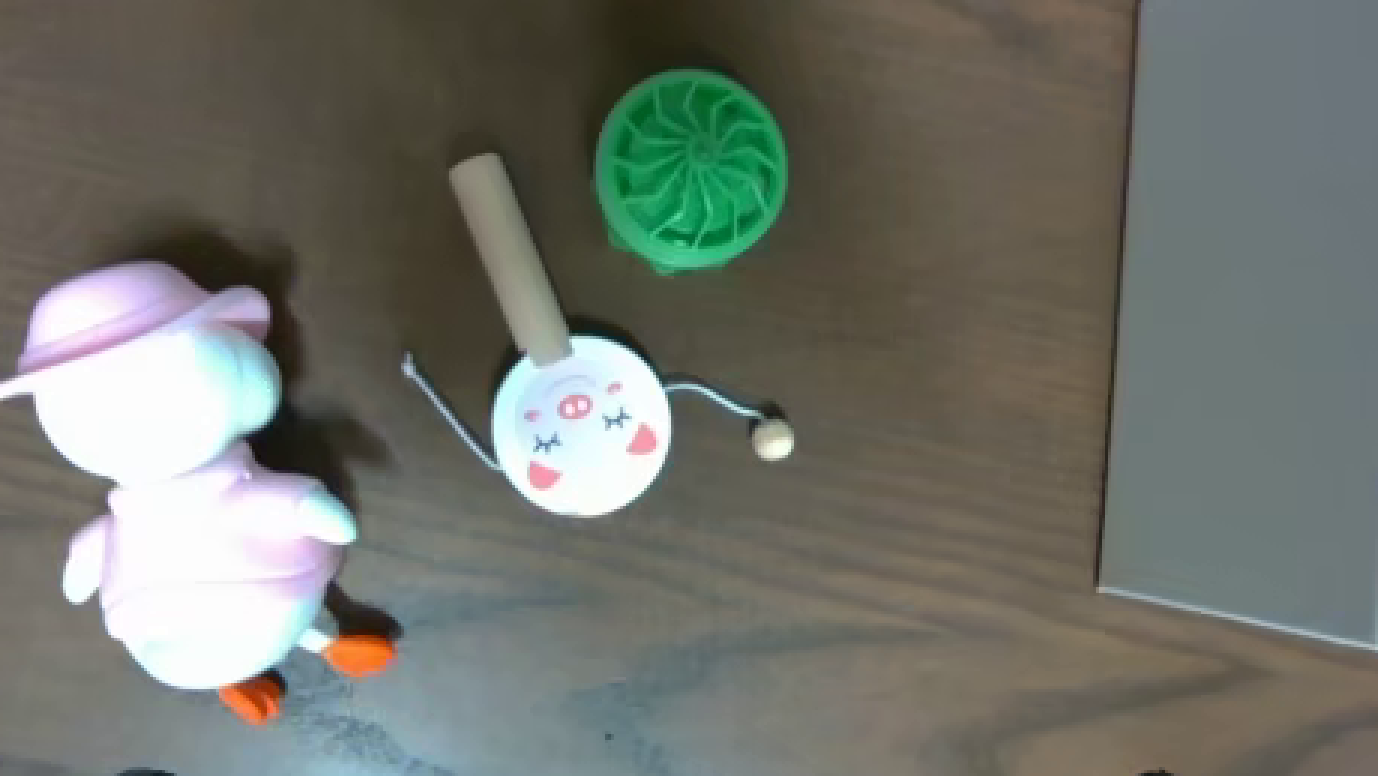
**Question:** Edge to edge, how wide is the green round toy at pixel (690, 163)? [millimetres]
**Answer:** The green round toy at pixel (690, 163) is roughly 50 millimetres across.

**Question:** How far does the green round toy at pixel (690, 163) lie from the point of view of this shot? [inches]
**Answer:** Along the camera's viewing axis, the green round toy at pixel (690, 163) is 9.9 inches out.

